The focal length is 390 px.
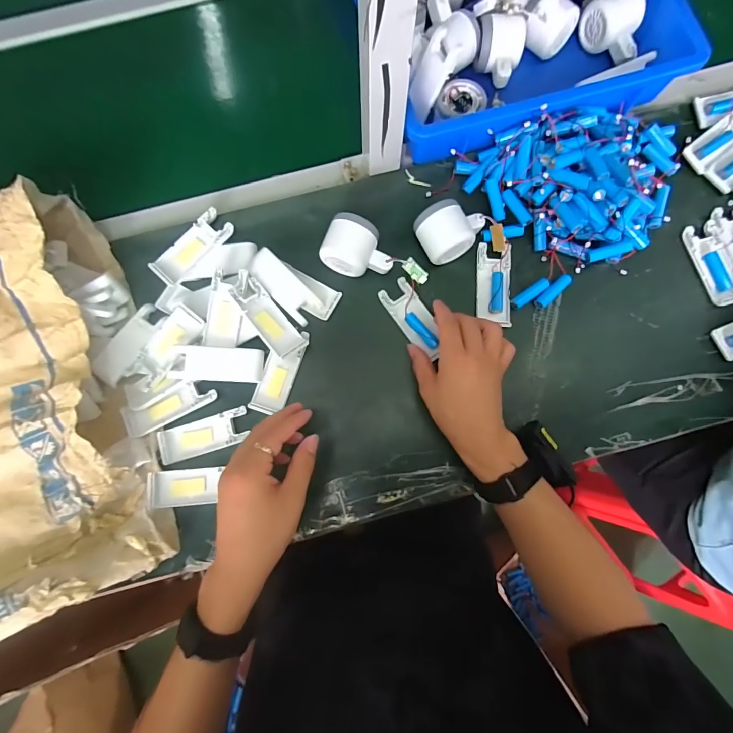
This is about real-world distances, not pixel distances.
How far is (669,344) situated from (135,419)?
637 mm

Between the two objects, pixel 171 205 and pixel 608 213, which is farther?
pixel 171 205

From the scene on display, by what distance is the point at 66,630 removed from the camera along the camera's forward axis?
80.1cm

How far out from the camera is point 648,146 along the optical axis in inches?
19.48

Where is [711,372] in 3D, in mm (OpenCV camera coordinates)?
(408, 7, 455)

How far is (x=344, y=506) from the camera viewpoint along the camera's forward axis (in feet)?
1.430

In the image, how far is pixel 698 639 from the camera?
1168 millimetres

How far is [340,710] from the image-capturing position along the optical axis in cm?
29.0

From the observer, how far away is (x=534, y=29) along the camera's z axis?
48.8 centimetres

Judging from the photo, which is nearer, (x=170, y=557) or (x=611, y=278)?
(x=170, y=557)

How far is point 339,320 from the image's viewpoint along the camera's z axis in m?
0.471

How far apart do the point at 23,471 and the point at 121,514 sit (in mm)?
112

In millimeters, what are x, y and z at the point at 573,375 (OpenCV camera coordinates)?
(246, 10, 457)

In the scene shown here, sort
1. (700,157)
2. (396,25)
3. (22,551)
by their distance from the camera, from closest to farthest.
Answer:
(396,25), (22,551), (700,157)

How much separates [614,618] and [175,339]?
20.22 inches

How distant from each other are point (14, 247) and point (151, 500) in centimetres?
29.6

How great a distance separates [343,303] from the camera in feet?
1.548

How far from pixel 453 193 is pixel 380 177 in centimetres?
9.5

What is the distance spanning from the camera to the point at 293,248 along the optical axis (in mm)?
513

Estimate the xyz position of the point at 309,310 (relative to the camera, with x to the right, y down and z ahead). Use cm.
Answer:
(-7.0, -6.8, 47.0)

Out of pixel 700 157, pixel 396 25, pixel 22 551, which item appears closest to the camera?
pixel 396 25

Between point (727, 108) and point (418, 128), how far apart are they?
0.416 meters

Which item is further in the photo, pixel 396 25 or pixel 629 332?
pixel 629 332
